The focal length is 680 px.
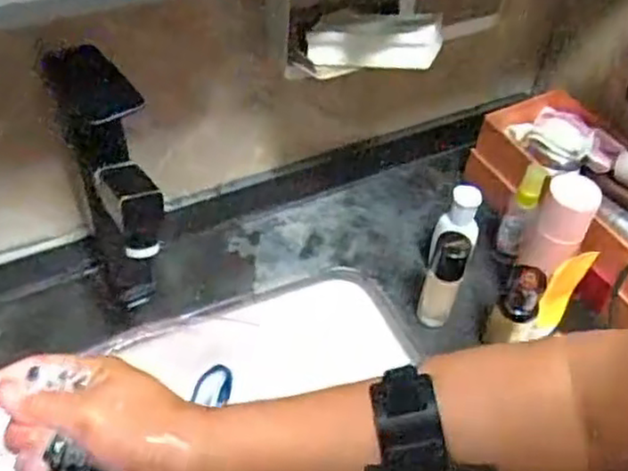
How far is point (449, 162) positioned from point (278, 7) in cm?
38.4

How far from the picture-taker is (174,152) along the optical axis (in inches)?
28.12

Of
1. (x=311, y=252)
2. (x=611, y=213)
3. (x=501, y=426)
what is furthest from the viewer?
(x=311, y=252)

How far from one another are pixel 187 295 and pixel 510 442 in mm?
424

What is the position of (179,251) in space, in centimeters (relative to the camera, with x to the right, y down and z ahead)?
(-14.4, 1.5, 74.8)

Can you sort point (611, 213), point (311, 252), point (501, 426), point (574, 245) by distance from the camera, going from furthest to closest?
point (311, 252)
point (611, 213)
point (574, 245)
point (501, 426)

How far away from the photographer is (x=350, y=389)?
412 millimetres

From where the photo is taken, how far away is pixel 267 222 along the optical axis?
78.7 centimetres

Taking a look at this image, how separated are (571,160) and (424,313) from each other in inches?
9.38

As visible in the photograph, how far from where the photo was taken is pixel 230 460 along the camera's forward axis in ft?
1.283

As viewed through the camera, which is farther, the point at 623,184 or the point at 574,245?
the point at 623,184

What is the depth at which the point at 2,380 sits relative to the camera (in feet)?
1.353

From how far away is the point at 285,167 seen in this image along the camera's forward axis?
0.770m

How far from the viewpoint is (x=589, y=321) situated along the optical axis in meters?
0.702

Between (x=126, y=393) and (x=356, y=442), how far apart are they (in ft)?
0.437

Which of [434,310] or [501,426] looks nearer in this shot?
[501,426]

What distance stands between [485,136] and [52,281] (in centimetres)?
49.2

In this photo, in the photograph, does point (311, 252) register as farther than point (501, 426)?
Yes

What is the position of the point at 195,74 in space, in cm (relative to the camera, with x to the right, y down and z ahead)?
(-11.1, -15.3, 63.7)

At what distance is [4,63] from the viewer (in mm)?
561

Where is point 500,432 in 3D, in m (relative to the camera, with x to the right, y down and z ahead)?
(0.105, 0.109, 0.390)

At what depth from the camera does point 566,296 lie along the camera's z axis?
67.9 centimetres

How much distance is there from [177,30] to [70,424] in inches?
13.39
